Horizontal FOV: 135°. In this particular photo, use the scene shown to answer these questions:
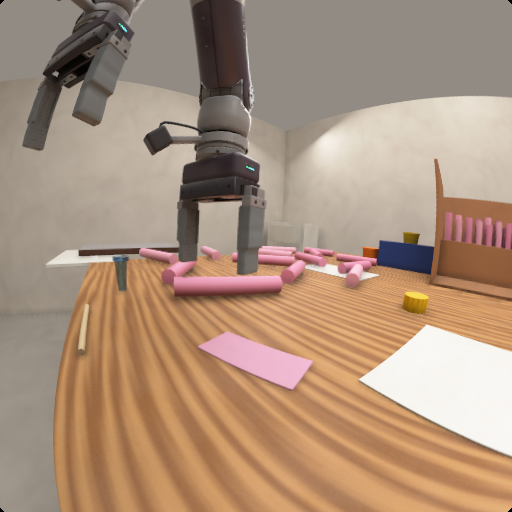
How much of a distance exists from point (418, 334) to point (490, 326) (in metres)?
0.23

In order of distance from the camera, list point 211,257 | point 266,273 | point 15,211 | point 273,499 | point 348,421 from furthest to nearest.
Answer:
point 15,211, point 211,257, point 266,273, point 348,421, point 273,499

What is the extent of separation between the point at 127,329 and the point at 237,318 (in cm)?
17.9

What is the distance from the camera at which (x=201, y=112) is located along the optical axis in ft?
0.73

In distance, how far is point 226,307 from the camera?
39.9cm

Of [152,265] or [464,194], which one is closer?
[152,265]

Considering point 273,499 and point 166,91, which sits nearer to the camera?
point 273,499

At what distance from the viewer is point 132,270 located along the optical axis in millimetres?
633

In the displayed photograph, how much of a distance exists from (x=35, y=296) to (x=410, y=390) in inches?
107.45

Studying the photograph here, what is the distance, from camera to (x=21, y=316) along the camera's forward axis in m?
1.21

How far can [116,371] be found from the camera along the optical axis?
0.17m

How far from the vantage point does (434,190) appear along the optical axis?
1.63m

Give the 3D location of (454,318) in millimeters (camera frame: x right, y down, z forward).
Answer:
(429, 135, 314)

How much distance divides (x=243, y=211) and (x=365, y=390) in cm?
22.6

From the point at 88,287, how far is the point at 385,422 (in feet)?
1.95

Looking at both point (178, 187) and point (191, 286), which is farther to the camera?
point (178, 187)

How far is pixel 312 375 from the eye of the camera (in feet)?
0.67

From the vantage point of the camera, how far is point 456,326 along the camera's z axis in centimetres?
27.7

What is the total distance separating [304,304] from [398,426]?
12.86 inches

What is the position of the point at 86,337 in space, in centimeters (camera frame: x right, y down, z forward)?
(-23.0, 11.1, 21.6)

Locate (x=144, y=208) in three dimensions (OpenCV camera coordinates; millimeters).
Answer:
(-1200, -511, 2082)

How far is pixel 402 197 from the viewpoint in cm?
192.9

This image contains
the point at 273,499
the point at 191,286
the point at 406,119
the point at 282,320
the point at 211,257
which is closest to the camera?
the point at 273,499
